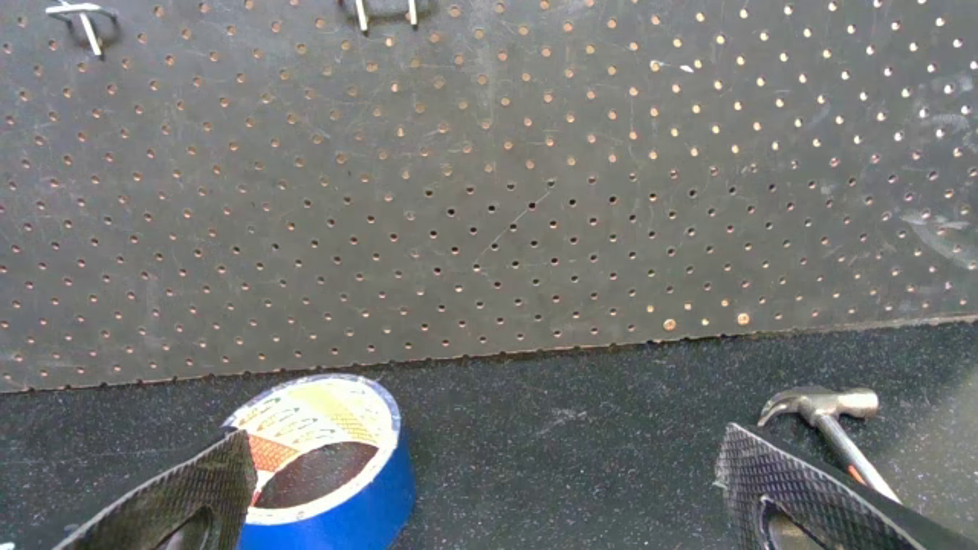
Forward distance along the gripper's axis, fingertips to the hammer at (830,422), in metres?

approx. 0.130 metres

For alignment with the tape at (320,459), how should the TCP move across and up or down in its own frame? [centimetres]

left 9.8 centimetres, down 15.3 centimetres

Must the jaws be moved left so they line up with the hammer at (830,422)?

no

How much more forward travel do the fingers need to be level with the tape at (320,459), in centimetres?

approx. 12.9 centimetres

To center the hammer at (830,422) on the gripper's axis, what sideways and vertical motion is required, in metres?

right 0.184 metres, down 0.122 metres

